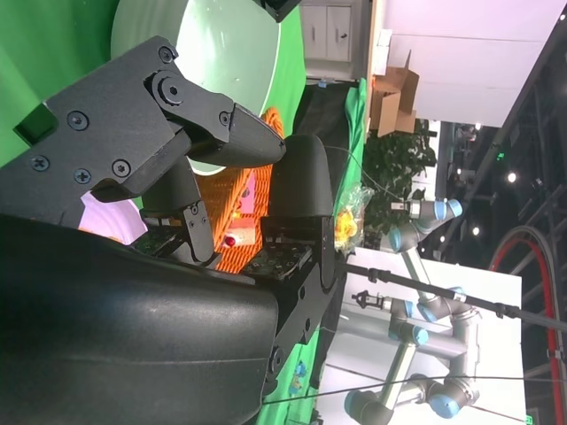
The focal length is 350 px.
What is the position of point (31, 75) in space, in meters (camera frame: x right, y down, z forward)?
(-0.173, -0.092, 0.229)

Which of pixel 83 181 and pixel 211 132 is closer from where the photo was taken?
pixel 83 181

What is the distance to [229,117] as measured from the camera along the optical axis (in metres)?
0.12

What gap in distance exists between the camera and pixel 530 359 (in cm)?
369.5

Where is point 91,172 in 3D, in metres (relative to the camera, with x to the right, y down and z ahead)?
(-0.050, -0.010, 0.086)

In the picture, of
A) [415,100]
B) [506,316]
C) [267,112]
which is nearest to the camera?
[267,112]

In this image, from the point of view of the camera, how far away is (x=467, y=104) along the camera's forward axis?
281.6 cm

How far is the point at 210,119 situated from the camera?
0.11 meters

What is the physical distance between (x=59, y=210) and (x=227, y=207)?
30.2 centimetres

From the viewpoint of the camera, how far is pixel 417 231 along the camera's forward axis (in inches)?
65.00

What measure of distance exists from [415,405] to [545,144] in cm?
393.4

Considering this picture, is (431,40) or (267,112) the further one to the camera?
(431,40)

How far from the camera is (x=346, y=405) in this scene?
1.34m

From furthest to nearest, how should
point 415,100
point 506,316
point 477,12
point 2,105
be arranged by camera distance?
point 415,100
point 477,12
point 506,316
point 2,105

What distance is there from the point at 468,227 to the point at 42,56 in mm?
6145

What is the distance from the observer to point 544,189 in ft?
13.31

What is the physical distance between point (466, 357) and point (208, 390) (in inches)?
68.69

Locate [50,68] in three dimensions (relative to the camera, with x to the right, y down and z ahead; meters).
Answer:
(-0.169, -0.102, 0.241)

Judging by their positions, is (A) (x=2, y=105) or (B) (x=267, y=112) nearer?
(A) (x=2, y=105)

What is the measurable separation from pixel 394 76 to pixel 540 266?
2.88m

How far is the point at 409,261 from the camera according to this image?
1765 millimetres

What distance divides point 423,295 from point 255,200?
4.488 ft

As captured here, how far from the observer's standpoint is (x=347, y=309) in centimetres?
172.4
